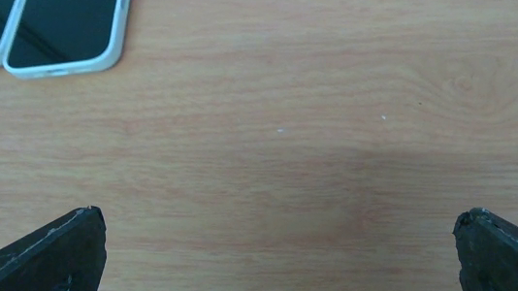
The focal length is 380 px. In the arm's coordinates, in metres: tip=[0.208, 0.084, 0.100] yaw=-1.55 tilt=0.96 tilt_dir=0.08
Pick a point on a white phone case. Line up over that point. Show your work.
White phone case: pixel (110, 56)
Where the gripper would land: (298, 266)
Gap right in the image ≈ -0.114 m
Gap up in the image ≈ 0.119 m
Image right, in the arm's axes = (cos(yaw), sin(yaw)) = (cos(-1.55), sin(-1.55)) = (0.021, -1.000)
Image up, in the arm's axes = (-sin(yaw), cos(yaw)) = (1.000, 0.021)
Move = gap right × image right + gap up × image up = -0.114 × (0.021, -1.000) + 0.119 × (1.000, 0.021) = (0.117, 0.116) m
Target = tip + move = (0.208, 0.084) + (0.117, 0.116) = (0.325, 0.200) m
Length of the move = √(0.117² + 0.116²) = 0.165 m
Lined up already (within 0.02 m)? 0.165 ≥ 0.02, so no
